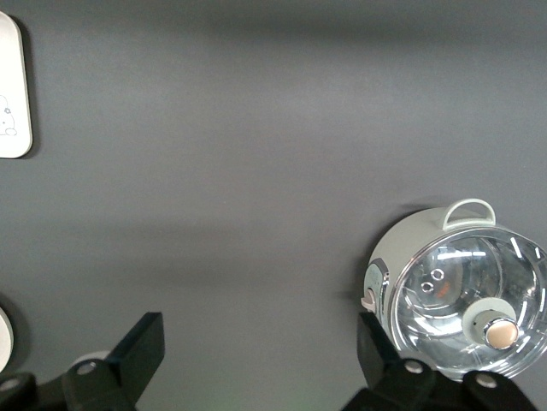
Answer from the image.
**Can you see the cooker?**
yes

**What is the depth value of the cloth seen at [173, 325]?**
I can't tell, because I don't see any cloth.

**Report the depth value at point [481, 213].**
563 millimeters

